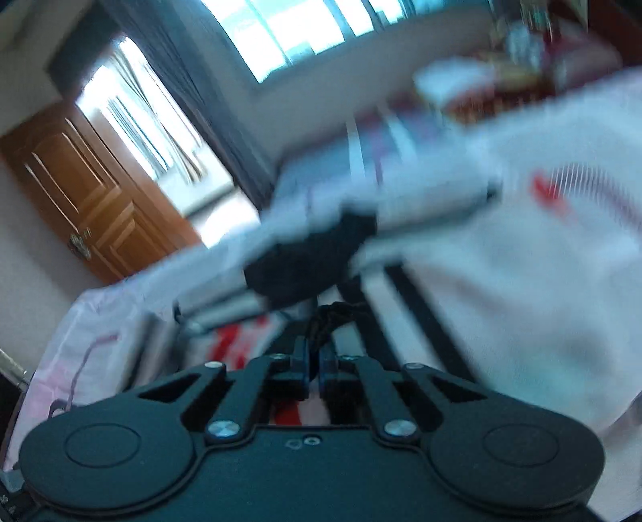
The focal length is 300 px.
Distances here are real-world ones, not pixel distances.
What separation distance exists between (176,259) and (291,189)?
809mm

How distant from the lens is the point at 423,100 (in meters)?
1.186

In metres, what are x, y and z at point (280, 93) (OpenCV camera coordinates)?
(-0.211, -1.051, 1.510)

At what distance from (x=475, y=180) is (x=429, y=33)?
166.4cm

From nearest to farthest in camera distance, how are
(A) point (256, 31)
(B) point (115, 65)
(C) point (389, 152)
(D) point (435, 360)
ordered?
1. (D) point (435, 360)
2. (C) point (389, 152)
3. (A) point (256, 31)
4. (B) point (115, 65)

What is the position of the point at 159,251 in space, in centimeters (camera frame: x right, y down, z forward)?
(-113.6, -16.2, 194.6)

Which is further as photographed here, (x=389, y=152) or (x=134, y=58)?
(x=134, y=58)

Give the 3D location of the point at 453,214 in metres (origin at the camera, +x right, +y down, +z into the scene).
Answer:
(0.124, -0.054, 0.248)

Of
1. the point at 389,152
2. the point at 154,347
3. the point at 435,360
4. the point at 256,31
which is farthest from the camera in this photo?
the point at 256,31

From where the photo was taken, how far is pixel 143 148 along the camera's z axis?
9.710 ft

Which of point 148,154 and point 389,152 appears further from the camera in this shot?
point 148,154

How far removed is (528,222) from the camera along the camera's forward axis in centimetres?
19.5

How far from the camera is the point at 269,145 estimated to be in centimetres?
169.8

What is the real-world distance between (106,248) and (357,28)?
6.862 feet

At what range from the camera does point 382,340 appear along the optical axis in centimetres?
19.8

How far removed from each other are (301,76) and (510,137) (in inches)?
60.89

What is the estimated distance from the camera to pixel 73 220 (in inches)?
55.52

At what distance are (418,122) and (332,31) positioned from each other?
87.1 cm

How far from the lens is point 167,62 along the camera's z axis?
121.2 centimetres

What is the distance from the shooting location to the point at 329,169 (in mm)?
1197

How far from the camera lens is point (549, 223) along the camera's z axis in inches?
7.14

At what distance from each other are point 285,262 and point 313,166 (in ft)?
3.657

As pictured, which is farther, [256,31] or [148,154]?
[148,154]
